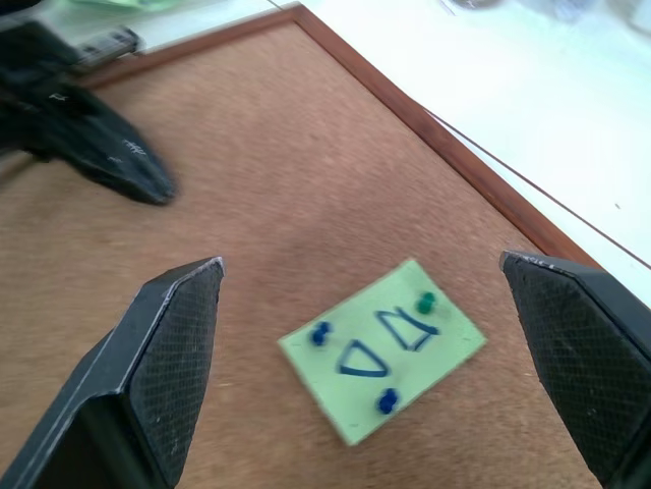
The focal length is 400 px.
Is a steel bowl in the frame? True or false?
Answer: false
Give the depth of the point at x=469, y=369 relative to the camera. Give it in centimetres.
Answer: 17.8
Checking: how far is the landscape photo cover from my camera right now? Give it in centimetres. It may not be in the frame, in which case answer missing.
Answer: missing
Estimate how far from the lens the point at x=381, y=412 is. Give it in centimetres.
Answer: 16.5
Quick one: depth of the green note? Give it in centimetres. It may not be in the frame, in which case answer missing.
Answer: 18.0
